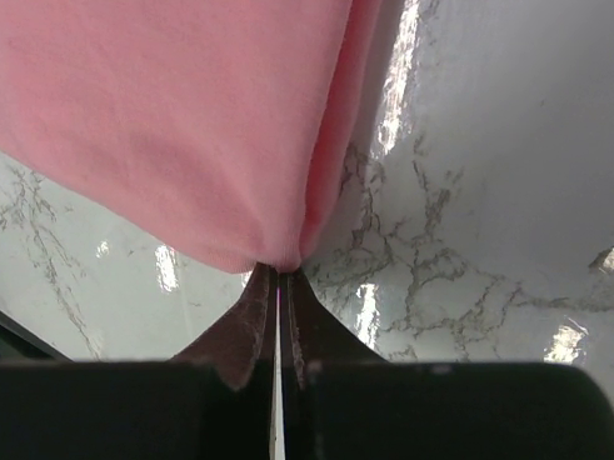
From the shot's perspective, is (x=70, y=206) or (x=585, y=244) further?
(x=70, y=206)

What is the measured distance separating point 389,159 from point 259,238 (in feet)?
0.132

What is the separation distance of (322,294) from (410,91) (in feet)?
0.232

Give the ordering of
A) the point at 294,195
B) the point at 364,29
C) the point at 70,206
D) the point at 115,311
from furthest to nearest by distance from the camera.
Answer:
the point at 115,311
the point at 70,206
the point at 294,195
the point at 364,29

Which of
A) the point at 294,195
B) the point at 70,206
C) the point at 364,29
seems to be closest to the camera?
the point at 364,29

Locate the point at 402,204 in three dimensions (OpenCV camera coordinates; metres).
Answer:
(0.023, -0.006, 0.120)

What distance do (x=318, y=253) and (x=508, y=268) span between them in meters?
0.052

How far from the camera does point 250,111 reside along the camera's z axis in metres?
0.112

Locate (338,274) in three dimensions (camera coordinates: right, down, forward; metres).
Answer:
(0.009, 0.013, 0.144)

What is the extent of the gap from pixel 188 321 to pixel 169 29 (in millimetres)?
126

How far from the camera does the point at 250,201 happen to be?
12.6 cm

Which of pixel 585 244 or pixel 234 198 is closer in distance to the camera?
pixel 585 244

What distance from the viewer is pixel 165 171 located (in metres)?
0.138

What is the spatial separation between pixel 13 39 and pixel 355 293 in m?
0.133

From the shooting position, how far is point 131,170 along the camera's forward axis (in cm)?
14.5

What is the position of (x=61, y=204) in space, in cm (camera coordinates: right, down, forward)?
(-10.9, -1.1, 21.1)

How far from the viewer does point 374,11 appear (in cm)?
9.5

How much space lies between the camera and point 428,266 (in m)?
0.126

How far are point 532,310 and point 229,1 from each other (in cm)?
9.8

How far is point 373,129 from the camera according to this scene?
0.113m

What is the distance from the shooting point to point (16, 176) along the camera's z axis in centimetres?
22.1

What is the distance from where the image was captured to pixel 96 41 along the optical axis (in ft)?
0.424

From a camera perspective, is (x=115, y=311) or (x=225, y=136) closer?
(x=225, y=136)
